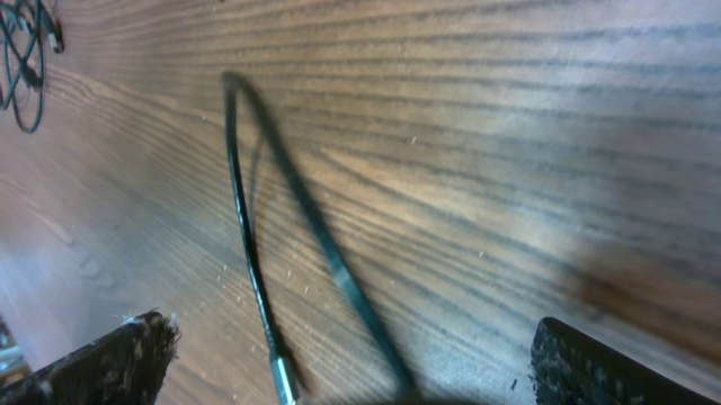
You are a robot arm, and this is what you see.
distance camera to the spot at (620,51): 9.8 cm
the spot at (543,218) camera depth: 11.3 cm
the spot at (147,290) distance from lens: 27.6 cm
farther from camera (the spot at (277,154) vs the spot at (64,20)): the spot at (64,20)
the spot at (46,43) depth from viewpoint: 35.1 cm
